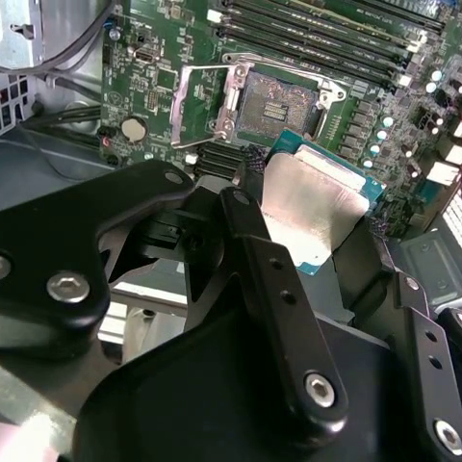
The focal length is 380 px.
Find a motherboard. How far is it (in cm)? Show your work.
Location: (208, 77)
Opposite edges: (102, 118), (457, 118)
Span in pixels = 457 - 102 = 355 px
True span ≈ 30.2 cm
Distance = focal length * true span / span in pixels = 380 * 30.2 / 355 = 32.3 cm
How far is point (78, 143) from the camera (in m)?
0.356
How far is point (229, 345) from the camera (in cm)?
7.2
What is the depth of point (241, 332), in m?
0.075
